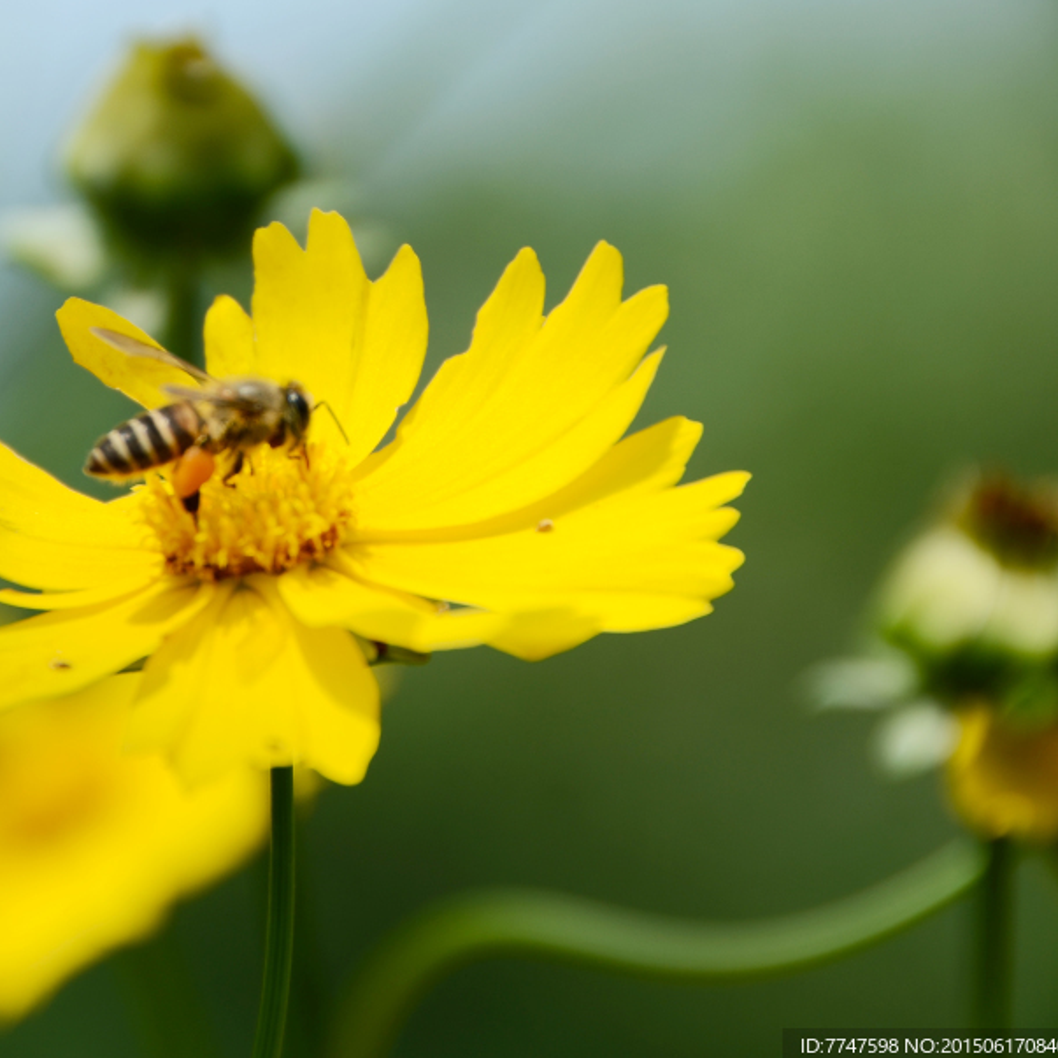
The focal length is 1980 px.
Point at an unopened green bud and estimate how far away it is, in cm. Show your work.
Position in the image: (178, 158)
Edges: (155, 44), (197, 258)
Apparent span = sqrt((197 - 155)^2 + (258 - 44)^2) = 218 px
Physical span ≈ 1.5 cm
Distance from the camera = focal length * physical span / apparent span = 1980 * 1.5 / 218 = 13.6 cm
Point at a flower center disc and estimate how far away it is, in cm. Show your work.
Position in the image: (253, 514)
Edges: (158, 536), (351, 493)
Apparent span = sqrt((351 - 158)^2 + (536 - 493)^2) = 198 px
Physical span ≈ 1.0 cm
Distance from the camera = focal length * physical span / apparent span = 1980 * 1.0 / 198 = 10.0 cm
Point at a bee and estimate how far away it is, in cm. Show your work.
Position in the image: (200, 425)
Edges: (95, 443), (321, 406)
Apparent span = sqrt((321 - 95)^2 + (443 - 406)^2) = 229 px
Physical span ≈ 1.2 cm
Distance from the camera = focal length * physical span / apparent span = 1980 * 1.2 / 229 = 10.4 cm
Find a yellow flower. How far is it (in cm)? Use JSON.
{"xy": [337, 513], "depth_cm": 10.4}
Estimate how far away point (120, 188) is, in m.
0.138
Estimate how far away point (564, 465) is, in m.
0.097
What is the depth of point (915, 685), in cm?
12.4
